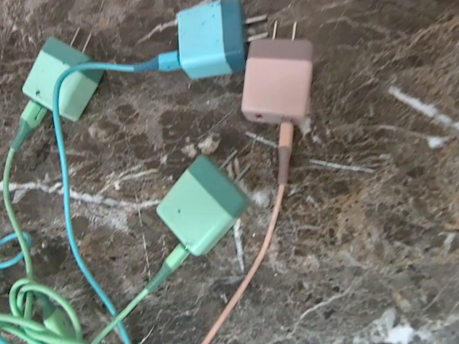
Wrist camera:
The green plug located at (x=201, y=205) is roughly 5 centimetres across.
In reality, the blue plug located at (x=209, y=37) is 4 centimetres wide.
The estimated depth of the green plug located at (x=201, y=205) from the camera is 21 centimetres.
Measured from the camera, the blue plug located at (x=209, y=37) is 23 centimetres away.
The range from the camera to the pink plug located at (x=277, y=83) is 22 centimetres.
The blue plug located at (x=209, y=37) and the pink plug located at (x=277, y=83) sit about 6 centimetres from each other.
